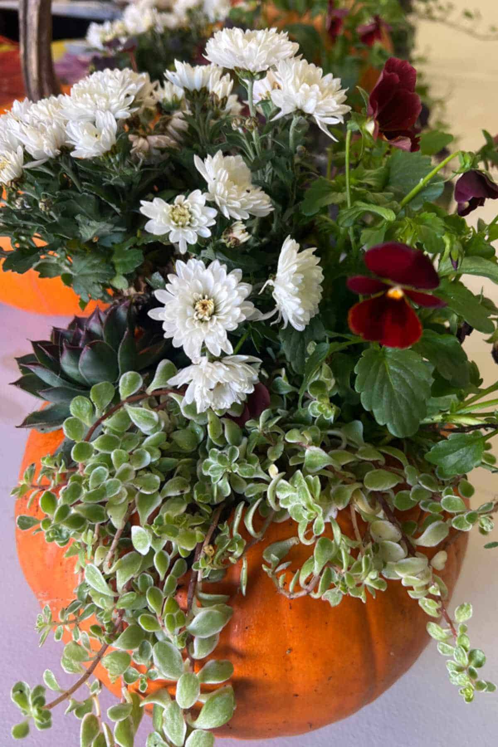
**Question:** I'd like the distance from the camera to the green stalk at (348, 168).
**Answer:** 19.1 inches

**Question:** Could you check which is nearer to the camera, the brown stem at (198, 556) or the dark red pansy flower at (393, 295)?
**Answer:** the dark red pansy flower

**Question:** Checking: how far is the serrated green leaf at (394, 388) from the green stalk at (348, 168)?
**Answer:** 4.9 inches

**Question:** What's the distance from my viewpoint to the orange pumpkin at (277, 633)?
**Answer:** 19.5 inches

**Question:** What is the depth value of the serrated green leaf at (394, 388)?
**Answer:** 18.4 inches

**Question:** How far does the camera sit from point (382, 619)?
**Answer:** 20.1 inches

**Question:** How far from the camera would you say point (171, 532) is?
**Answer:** 18.4 inches

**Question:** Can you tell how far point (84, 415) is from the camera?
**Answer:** 19.2 inches

